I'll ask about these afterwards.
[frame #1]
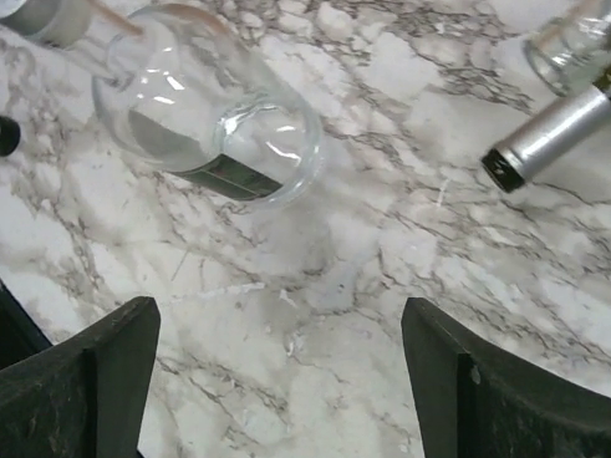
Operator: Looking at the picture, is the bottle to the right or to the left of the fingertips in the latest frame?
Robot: left
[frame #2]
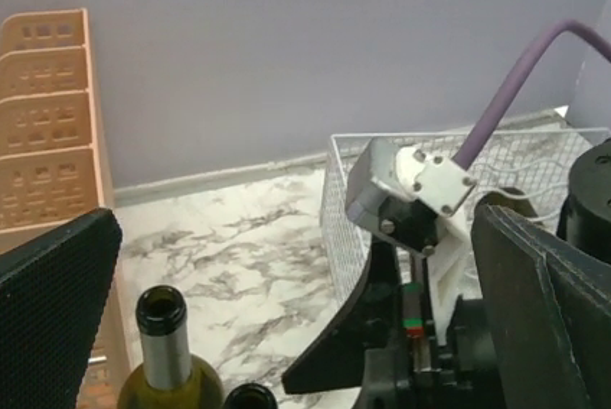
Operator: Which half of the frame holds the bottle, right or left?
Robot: left
